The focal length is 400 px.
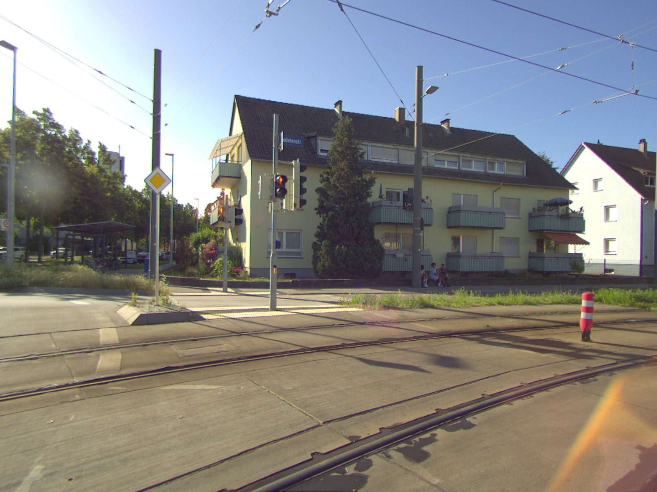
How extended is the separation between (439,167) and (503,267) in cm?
855

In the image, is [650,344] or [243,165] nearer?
[650,344]

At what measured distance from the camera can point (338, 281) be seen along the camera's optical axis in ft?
60.2

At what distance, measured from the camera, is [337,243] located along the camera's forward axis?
1936 cm

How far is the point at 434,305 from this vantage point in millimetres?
10607

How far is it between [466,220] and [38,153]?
3505 centimetres

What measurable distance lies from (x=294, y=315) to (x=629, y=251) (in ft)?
123

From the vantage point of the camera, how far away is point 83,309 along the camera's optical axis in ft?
26.3

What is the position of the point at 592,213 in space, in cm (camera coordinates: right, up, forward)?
(2407, 285, 3830)

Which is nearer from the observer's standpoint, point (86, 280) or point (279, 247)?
point (86, 280)

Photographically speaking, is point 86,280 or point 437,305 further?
point 86,280

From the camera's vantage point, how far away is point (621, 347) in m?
6.53

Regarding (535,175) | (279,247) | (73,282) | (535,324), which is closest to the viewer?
(535,324)

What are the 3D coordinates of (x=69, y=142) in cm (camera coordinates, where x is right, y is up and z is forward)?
(-2278, 878, 3447)

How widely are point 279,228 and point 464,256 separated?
12284mm

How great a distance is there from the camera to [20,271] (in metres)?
13.8

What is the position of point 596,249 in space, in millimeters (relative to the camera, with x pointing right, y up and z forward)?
(24149, -322, 37925)

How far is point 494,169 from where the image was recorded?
98.5 ft

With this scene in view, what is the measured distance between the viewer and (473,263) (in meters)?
27.1

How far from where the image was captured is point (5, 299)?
9.22 meters

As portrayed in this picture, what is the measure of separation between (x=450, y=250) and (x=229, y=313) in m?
21.3

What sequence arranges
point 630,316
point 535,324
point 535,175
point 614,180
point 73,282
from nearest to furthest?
point 535,324 < point 630,316 < point 73,282 < point 535,175 < point 614,180

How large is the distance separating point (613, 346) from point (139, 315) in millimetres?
8163
